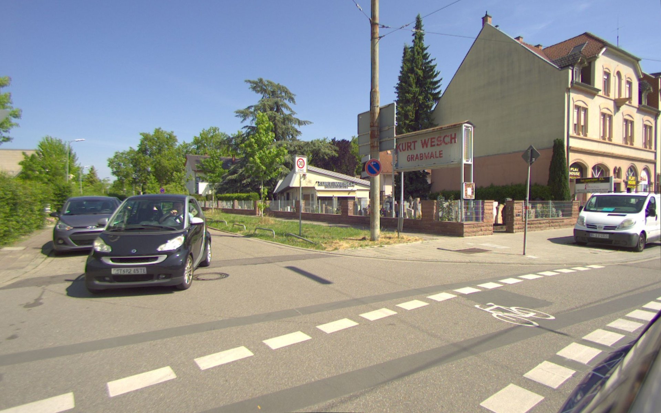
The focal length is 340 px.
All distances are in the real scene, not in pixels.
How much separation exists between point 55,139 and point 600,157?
7806 cm

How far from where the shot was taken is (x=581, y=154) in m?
24.5

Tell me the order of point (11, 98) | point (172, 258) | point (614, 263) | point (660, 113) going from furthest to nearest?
1. point (660, 113)
2. point (11, 98)
3. point (614, 263)
4. point (172, 258)

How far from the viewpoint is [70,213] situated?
1023 cm

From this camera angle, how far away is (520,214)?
1527cm

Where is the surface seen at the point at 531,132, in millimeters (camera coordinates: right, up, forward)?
(15493, 5107, 25856)

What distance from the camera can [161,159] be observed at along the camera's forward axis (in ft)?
252

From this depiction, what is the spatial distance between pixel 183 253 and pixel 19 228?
34.8 ft

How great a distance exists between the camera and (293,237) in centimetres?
1209

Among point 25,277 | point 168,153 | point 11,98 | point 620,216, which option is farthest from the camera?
point 168,153

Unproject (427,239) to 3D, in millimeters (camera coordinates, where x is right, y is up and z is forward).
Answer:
(3672, -1267, 12376)

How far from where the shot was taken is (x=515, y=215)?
15286 mm

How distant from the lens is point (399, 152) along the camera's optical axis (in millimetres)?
17516

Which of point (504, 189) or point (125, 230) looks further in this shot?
point (504, 189)

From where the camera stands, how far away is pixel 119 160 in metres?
77.5

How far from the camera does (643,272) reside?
7382mm

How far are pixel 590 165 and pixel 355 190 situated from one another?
57.5ft

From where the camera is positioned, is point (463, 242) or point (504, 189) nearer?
point (463, 242)

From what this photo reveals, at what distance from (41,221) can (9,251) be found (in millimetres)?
5860

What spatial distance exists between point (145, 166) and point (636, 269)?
85.0 metres

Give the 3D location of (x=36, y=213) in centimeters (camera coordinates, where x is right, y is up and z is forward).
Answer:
(-1204, -43, 1420)

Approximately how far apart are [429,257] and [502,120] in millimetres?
23734

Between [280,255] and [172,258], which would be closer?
[172,258]
